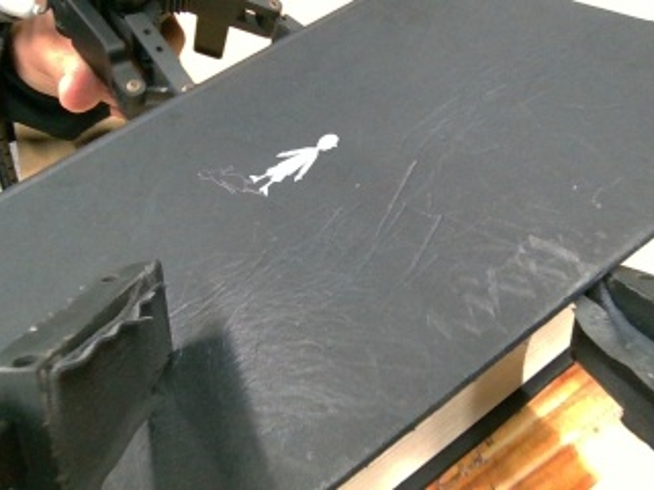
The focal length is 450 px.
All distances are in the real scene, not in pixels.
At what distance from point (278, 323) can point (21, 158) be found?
33.8 centimetres

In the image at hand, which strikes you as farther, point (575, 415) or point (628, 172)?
point (575, 415)

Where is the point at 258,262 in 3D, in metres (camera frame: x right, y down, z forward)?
(-0.016, 0.004, 0.102)

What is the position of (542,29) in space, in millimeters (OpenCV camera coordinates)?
(73, -73, 149)

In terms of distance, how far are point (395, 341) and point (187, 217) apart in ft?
0.23

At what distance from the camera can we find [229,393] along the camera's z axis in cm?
8.5

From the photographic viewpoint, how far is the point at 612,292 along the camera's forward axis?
3.10 inches

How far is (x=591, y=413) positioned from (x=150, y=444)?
0.16 m

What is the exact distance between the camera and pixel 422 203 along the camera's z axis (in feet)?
0.33

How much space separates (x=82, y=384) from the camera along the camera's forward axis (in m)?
0.06

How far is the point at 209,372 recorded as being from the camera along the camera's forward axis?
88 mm

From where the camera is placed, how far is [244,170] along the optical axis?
135 mm

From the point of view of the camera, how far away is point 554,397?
168 millimetres

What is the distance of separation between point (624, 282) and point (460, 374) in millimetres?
33

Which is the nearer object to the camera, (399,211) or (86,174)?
(399,211)

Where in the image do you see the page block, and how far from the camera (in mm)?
(360,307), 89 mm

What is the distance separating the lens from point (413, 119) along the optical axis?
0.13 m

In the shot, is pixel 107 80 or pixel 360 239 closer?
pixel 360 239
